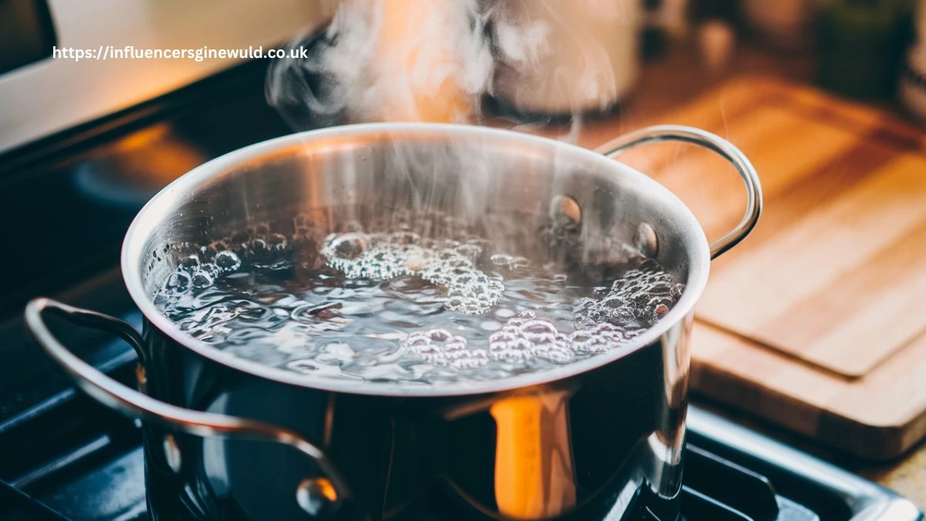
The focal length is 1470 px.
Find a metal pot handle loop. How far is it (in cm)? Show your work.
Pixel: (157, 406)
Endpoints: (26, 319), (348, 492)
Size in the image = sqrt((348 - 26)**2 + (492 - 319)**2) = 366 px
Real size ~ 13.2 cm
Depth = focal length * real size / size in the image = 1470 * 13.2 / 366 = 53.0 cm
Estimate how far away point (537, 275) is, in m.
0.731
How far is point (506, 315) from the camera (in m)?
0.686
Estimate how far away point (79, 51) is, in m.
0.762
